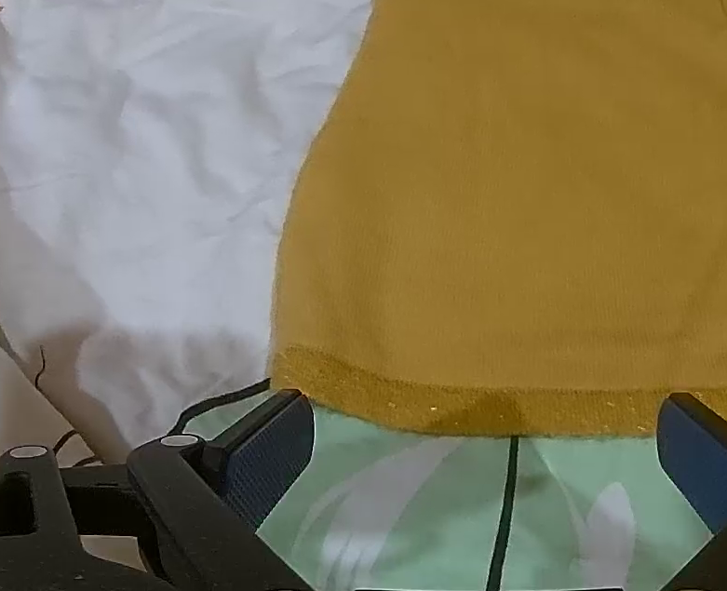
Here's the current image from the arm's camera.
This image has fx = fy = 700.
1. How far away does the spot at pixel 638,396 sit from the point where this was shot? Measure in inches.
8.0 in or so.
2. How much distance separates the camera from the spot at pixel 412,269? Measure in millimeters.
Estimated at 234 mm.
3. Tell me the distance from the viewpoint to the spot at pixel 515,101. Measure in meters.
0.272 m or so.
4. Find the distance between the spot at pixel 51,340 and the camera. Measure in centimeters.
About 24.1 cm from the camera.
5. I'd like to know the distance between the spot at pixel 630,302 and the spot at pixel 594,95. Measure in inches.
It comes to 4.0 in.
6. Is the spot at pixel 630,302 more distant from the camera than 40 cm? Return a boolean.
false
